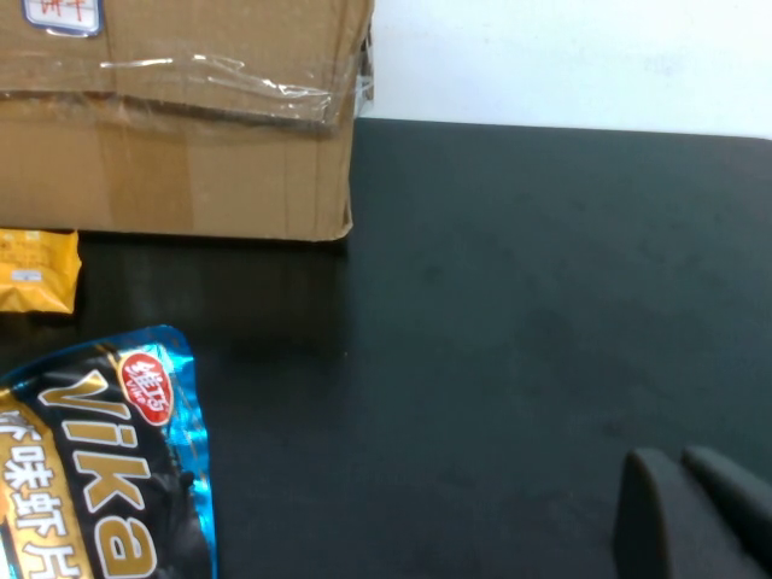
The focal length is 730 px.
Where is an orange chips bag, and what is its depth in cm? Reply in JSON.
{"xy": [39, 259], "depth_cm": 42.0}
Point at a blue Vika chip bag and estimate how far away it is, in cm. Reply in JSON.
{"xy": [105, 493], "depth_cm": 31.4}
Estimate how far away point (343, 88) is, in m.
0.404
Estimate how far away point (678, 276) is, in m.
0.533
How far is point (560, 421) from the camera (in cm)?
42.1
